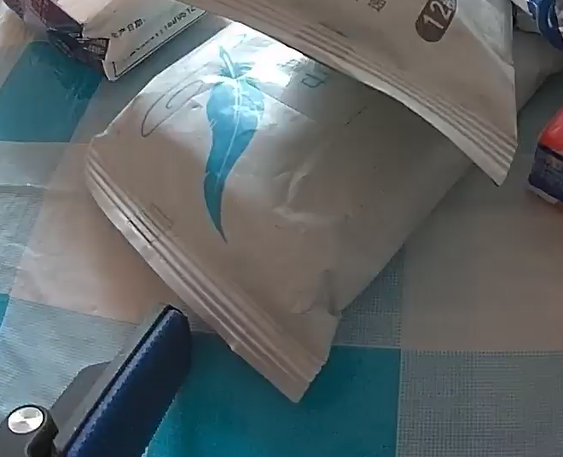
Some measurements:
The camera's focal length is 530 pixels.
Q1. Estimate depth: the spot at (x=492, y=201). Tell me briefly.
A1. In camera coordinates, the spot at (x=492, y=201) has a depth of 5.0 in.

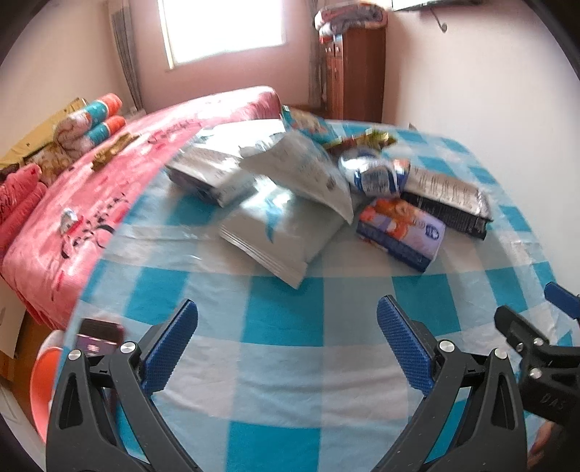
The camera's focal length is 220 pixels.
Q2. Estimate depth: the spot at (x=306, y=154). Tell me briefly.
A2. In camera coordinates, the spot at (x=306, y=154) has a depth of 6.7 in.

